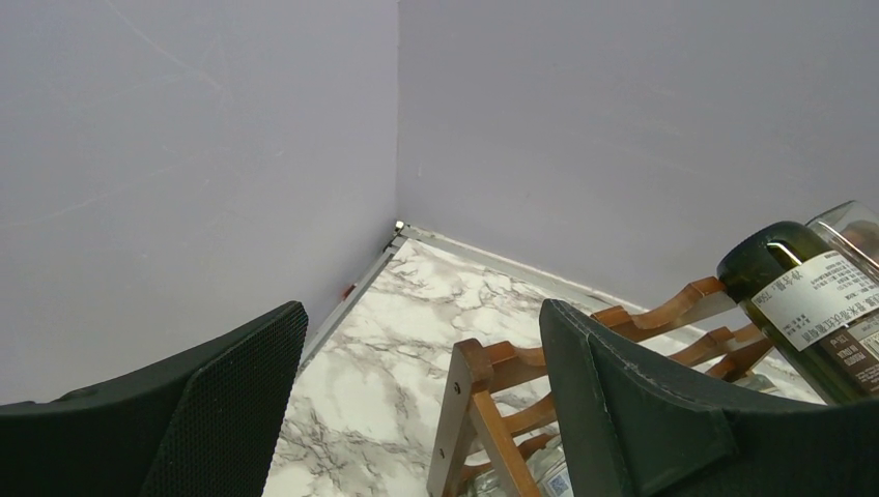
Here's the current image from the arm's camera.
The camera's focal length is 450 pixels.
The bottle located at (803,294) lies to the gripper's right.
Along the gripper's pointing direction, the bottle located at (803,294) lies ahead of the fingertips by 8.9 centimeters.
